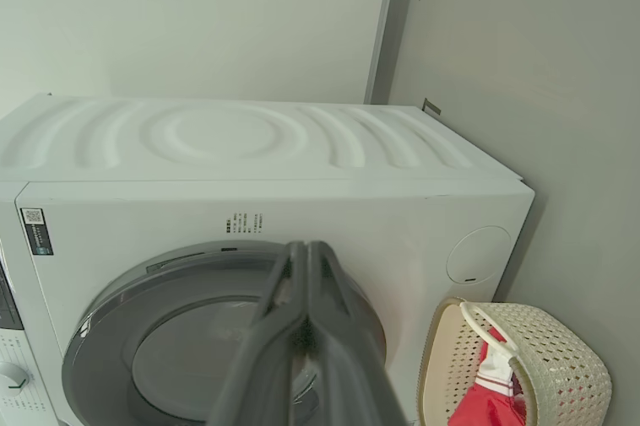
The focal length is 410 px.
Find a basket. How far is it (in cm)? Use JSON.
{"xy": [560, 371], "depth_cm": 44.3}
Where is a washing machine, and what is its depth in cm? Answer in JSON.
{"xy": [110, 215], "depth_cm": 50.2}
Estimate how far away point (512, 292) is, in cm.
61.6
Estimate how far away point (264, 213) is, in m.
0.508
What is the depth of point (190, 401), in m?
0.697
